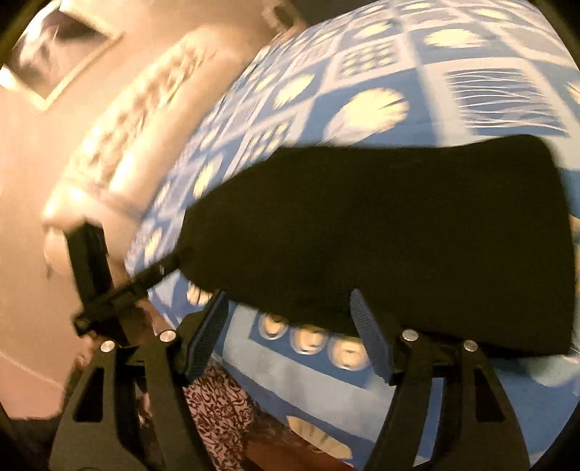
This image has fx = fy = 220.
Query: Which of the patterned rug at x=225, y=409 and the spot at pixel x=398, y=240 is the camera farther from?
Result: That's the patterned rug at x=225, y=409.
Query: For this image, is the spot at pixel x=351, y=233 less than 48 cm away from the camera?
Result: Yep
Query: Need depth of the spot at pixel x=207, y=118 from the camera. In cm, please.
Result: Depth: 107.9 cm.
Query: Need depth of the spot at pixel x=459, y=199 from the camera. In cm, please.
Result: Its depth is about 14.2 cm.
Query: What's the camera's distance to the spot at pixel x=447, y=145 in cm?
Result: Looks like 17.4 cm.
